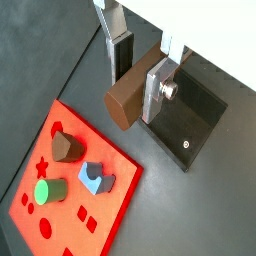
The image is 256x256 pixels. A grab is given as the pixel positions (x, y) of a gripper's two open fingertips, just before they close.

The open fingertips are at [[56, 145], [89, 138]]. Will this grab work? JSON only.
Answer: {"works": true}

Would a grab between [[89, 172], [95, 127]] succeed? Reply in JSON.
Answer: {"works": false, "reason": "misses"}

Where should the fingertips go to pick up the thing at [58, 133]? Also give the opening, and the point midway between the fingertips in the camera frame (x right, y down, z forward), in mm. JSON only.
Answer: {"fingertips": [[67, 170], [73, 127]], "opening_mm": 63, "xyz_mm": [-104, 28, 301]}

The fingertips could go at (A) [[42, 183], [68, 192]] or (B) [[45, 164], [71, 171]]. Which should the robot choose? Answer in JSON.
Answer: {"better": "A", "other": "slips"}

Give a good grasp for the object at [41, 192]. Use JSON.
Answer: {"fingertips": [[54, 171], [54, 209]]}

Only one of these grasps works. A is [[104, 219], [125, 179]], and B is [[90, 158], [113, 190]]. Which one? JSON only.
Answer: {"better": "B", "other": "misses"}

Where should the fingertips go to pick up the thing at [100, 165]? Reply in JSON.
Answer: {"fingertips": [[87, 196], [107, 158]]}

